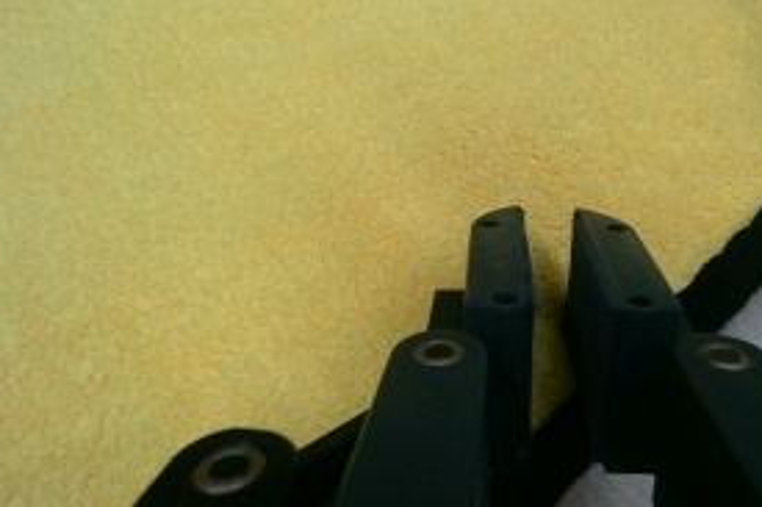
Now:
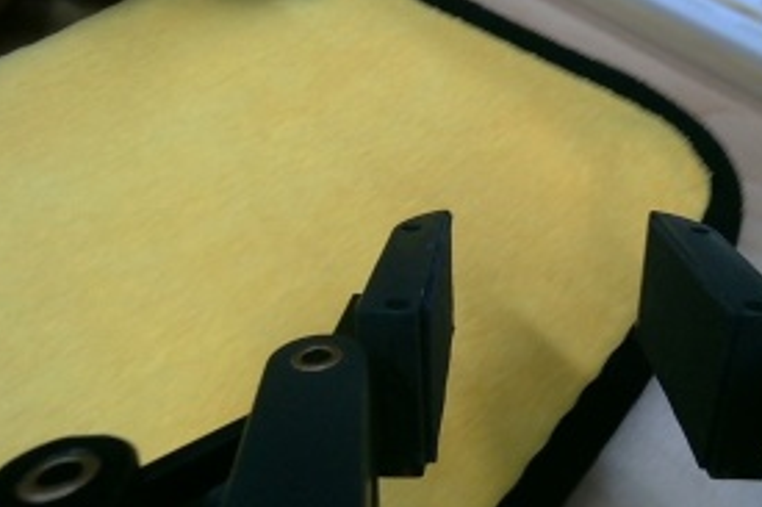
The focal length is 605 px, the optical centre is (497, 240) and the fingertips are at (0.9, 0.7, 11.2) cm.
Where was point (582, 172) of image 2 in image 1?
[737, 27]
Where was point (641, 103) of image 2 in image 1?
out of view
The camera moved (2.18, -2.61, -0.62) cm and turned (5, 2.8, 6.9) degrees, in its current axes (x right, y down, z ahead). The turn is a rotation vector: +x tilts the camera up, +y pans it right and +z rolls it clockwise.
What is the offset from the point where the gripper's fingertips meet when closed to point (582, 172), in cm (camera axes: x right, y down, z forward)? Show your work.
In image 1: (737, 27)
Lens distortion: small
Without the rotation = (737, 27) rotated by (-5, -2.8, -6.9) degrees = (675, 64)
Parallax in y = 64 − 172 = -108 px
Pixels from centre = 64 − 240 = -176 px
Depth = (focal length × move down − pixels from centre × move ahead) ÷ parallax = (605 × (-2.61) − (-176) × (-0.62)) ÷ (-108) = (-1579.05 − 109.12) ÷ (-108) = -1688.17 ÷ (-108) = 15.6 cm
Right of the camera = (x − centre x) × depth ÷ focal length = (582 − 497) × 15.6 ÷ 605 = 2.2 cm
Down from the camera = (y − centre y) × depth ÷ focal length = (172 − 240) × 15.6 ÷ 605 = -1.8 cm
Offset = (right, down, depth) − fingertips = (2.2, -1.8, 15.6) − (0.9, 0.7, 11.2) = (1.3, -2.5, 4.4) cm
Between the fingers? no
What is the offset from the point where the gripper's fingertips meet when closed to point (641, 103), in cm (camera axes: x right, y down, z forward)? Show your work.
In image 1: out of view, so can't triangulate
Estimated depth ≈ 16.9 cm
Right of the camera = (x − centre x) × depth ÷ focal length = (641 − 497) × 16.9 ÷ 605 = 4.0 cm
Down from the camera = (y − centre y) × depth ÷ focal length = (103 − 240) × 16.9 ÷ 605 = -3.8 cm
Offset = (right, down, depth) − fingertips = (4.0, -3.8, 16.9) − (0.9, 0.7, 11.2) = (3.1, -4.5, 5.7) cm
Between the fingers? no
